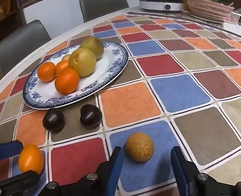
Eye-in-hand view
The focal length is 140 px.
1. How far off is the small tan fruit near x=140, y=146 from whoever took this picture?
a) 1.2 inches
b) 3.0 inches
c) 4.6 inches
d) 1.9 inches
c) 4.6 inches
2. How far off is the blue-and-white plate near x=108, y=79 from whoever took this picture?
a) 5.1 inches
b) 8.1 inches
b) 8.1 inches
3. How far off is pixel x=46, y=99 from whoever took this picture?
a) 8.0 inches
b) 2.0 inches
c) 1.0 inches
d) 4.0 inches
a) 8.0 inches
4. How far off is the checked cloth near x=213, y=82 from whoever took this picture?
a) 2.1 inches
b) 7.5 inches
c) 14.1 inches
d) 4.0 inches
b) 7.5 inches
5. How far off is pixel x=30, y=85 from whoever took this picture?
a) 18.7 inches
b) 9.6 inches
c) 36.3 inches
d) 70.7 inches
b) 9.6 inches
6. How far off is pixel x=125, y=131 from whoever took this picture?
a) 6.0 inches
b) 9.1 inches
a) 6.0 inches
